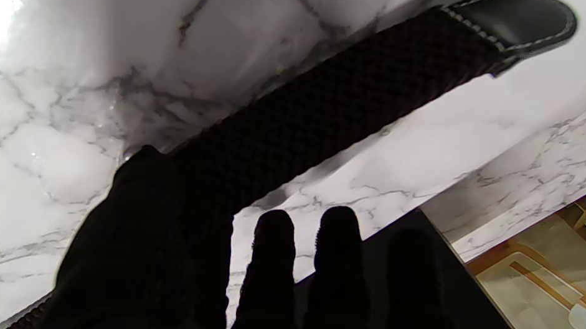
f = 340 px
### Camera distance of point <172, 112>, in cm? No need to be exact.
11 cm

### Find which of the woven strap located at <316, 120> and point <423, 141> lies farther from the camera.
point <423, 141>

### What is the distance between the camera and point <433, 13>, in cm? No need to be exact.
11 cm

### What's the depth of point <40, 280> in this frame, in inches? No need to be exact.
5 in

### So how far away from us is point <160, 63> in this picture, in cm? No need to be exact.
9 cm

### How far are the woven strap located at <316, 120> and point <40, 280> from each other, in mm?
141 mm

